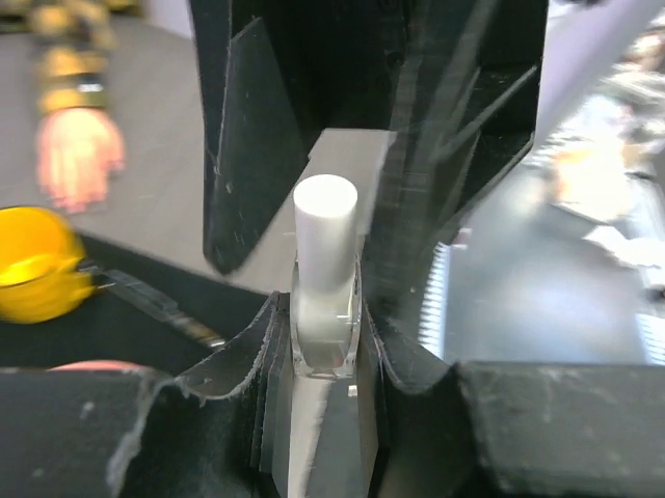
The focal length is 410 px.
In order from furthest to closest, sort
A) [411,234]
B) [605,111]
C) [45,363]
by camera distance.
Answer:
[605,111] > [45,363] > [411,234]

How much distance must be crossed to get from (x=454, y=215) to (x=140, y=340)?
39.7 cm

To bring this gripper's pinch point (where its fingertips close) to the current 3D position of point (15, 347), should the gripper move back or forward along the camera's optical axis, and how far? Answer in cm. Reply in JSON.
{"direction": "forward", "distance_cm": 23.7}

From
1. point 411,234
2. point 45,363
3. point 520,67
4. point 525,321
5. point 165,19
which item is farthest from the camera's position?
point 165,19

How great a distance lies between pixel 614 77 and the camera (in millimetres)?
1079

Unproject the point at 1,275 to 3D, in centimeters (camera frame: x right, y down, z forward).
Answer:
(-33.5, 2.4, 40.6)

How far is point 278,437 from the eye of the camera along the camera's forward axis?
94 millimetres

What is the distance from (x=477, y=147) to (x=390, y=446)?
96 mm

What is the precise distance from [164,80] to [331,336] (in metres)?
0.676

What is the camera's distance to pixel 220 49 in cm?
11.1

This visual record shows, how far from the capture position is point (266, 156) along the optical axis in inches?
5.05

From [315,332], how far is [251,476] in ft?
0.175

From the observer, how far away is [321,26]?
133 mm

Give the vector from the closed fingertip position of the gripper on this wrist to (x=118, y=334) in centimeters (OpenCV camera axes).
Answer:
(-21.7, 6.8, 26.8)

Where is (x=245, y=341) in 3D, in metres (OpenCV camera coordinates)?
(-0.021, 0.022, 0.098)

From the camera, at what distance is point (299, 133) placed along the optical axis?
0.145 m

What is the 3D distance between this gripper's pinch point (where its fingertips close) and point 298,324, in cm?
3.3

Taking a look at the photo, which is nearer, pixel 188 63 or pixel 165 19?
pixel 188 63

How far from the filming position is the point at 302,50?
0.140m

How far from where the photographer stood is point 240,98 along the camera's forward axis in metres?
0.114

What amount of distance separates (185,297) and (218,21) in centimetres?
38.9

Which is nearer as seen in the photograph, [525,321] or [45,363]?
[45,363]

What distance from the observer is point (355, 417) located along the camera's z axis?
440 millimetres

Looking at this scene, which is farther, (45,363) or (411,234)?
(45,363)

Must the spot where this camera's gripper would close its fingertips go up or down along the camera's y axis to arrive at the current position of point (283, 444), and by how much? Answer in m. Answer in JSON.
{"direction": "down", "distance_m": 0.030}

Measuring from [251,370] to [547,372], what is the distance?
58 millimetres

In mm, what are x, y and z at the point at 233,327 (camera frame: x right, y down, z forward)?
(-111, 84, 451)
